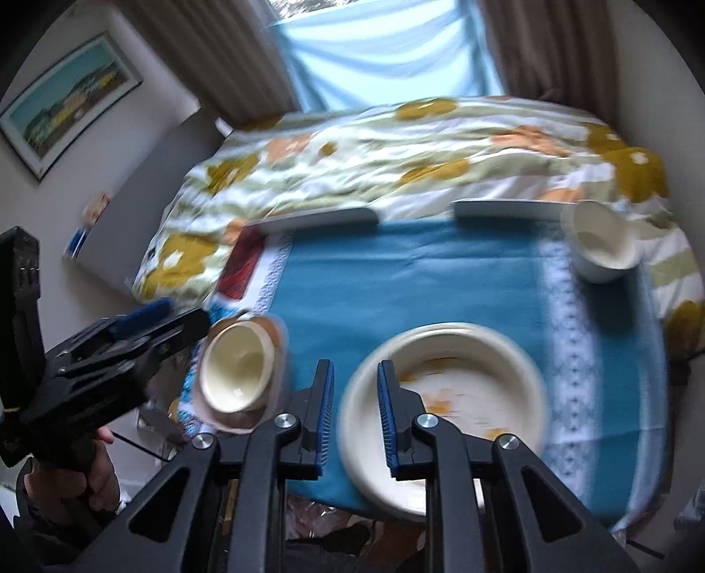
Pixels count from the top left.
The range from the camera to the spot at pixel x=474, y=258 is 12.8 inches.
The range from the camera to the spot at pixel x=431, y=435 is 2.7 inches.
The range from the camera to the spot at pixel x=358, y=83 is 42.9 inches.
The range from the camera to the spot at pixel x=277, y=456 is 2.4 inches.
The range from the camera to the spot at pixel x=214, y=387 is 12.0 inches.
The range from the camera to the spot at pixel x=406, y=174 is 28.8 inches.
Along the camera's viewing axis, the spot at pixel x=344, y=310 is 14.1 inches out.
